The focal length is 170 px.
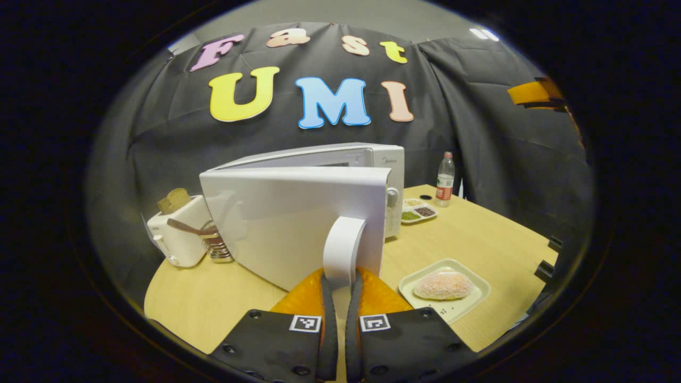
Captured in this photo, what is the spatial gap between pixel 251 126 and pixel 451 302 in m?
0.921

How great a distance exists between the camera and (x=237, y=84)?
524mm

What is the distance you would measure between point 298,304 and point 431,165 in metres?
1.139

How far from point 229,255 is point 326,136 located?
0.678 m

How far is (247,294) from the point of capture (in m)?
0.260

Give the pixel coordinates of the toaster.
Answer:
(178,234)

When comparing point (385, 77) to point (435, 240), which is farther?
point (385, 77)

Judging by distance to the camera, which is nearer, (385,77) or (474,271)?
(474,271)

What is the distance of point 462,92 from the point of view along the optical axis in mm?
719

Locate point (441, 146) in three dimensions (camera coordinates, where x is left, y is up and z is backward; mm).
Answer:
(-679, 370, -964)

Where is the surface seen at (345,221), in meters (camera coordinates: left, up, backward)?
(-0.003, -0.023, -0.125)

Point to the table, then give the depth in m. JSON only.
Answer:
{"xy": [479, 234], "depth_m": 0.386}

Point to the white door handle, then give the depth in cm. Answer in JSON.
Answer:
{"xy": [343, 247], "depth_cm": 10.9}

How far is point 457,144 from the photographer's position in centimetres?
89.6

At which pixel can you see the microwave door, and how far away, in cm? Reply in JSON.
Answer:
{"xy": [298, 218], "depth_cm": 15.2}

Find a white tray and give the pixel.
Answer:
[473,303]

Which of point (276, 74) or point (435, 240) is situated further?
point (276, 74)

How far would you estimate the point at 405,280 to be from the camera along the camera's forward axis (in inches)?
10.87

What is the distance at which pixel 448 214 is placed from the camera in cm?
53.8

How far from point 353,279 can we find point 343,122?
2.649ft

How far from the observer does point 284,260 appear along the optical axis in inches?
7.77

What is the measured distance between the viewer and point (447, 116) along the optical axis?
34.65 inches

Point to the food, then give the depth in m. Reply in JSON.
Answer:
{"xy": [443, 285], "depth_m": 0.228}
